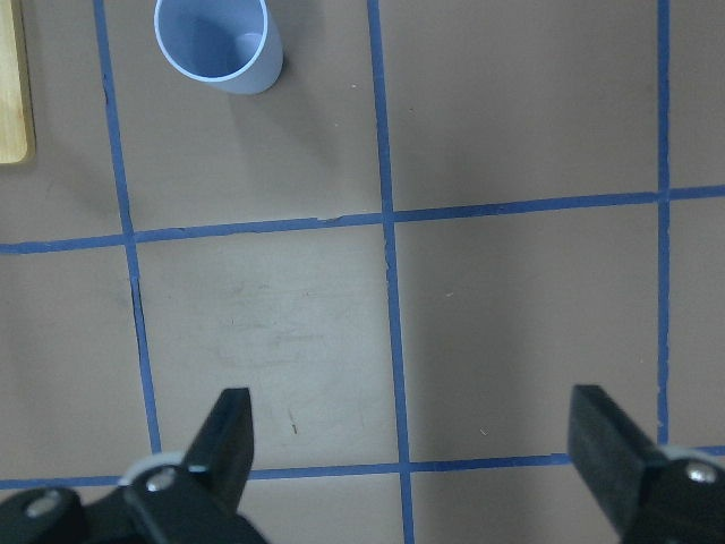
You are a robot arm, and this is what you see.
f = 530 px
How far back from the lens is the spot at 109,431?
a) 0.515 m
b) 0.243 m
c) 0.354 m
a
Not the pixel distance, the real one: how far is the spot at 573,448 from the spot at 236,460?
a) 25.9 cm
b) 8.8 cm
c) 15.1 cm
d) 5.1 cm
b
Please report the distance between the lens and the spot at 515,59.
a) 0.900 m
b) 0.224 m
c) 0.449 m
c
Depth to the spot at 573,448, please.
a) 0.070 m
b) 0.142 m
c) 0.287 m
b
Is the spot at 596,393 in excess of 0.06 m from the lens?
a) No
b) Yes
b
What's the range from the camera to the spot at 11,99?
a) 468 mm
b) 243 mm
a
